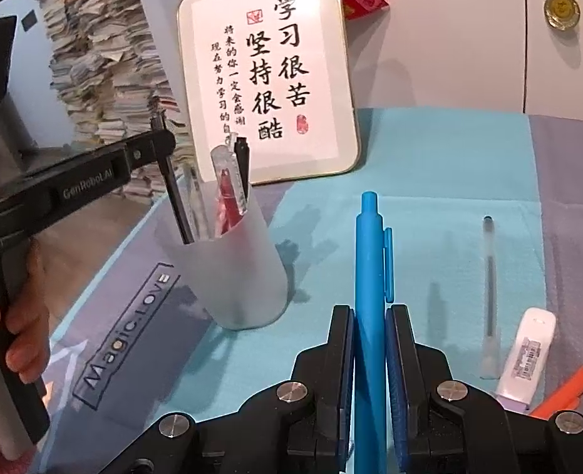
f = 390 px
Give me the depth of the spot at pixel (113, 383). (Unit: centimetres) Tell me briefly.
The depth of the spot at pixel (113, 383) is 28.8 centimetres.
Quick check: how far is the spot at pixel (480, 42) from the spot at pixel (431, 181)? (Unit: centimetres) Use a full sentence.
The spot at pixel (431, 181) lies at a distance from the spot at pixel (480, 42) of about 35.0 centimetres.
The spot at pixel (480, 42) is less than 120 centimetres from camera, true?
yep
